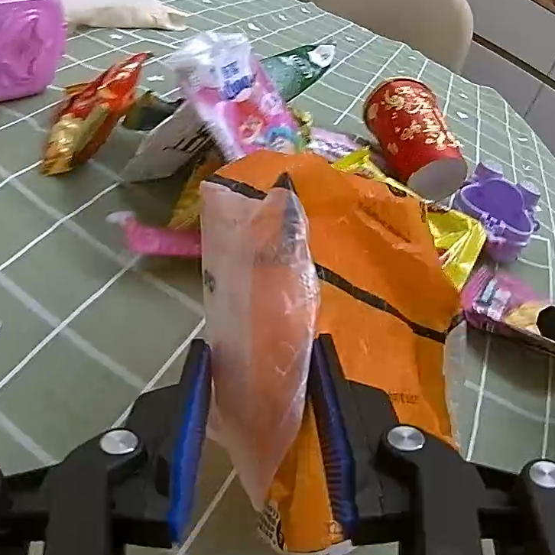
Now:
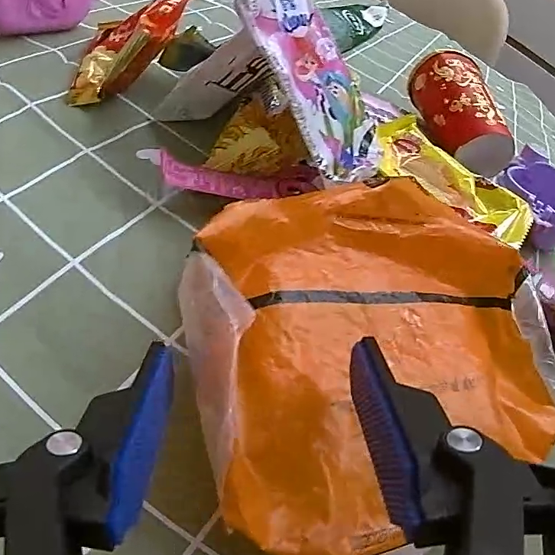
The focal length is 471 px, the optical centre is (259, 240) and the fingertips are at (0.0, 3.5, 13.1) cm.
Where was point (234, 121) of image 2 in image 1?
[191, 183]
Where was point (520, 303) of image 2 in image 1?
[451, 340]
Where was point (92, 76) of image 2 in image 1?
[62, 146]
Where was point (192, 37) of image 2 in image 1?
[150, 100]
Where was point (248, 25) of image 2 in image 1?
[192, 100]
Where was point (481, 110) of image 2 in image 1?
[431, 136]
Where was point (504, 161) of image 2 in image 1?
[457, 183]
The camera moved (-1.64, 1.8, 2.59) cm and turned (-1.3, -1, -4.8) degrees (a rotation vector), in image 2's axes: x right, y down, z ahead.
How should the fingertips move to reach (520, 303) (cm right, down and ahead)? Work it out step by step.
Match in image 1: (451, 340)
Lens distortion: too large to triangulate
Depth by eye ≈ 16.6 cm
Right of the camera ≈ 10.4 cm
Down from the camera ≈ 2.5 cm
Offset = (right, down, depth) - fingertips = (10.4, 2.5, 16.6) - (0.0, 3.5, 13.1) = (10.4, -1.0, 3.5) cm
Between the fingers? no
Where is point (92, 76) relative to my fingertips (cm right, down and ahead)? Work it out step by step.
Match in image 1: (62, 146)
Lens distortion: too large to triangulate
Depth by eye ≈ 23.3 cm
Right of the camera ≈ -9.1 cm
Down from the camera ≈ -8.9 cm
Offset = (right, down, depth) - fingertips = (-9.1, -8.9, 23.3) - (0.0, 3.5, 13.1) = (-9.1, -12.4, 10.2) cm
Between the fingers? no
